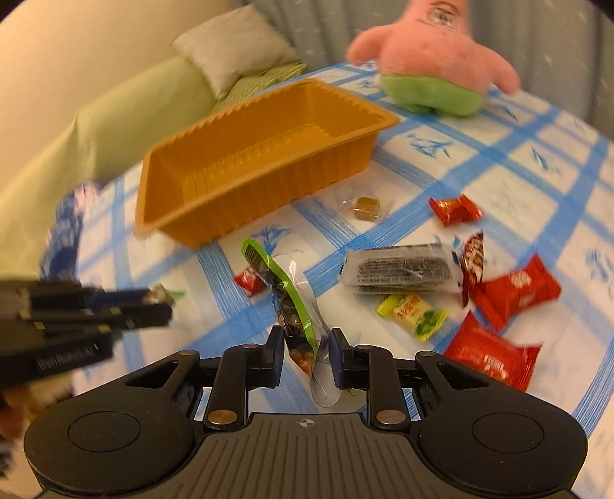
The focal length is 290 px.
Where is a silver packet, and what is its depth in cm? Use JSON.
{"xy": [401, 272], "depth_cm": 18.7}
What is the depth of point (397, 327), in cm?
19.1
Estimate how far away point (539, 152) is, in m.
0.262
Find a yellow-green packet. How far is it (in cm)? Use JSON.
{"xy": [413, 315], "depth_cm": 18.1}
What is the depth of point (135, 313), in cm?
16.2
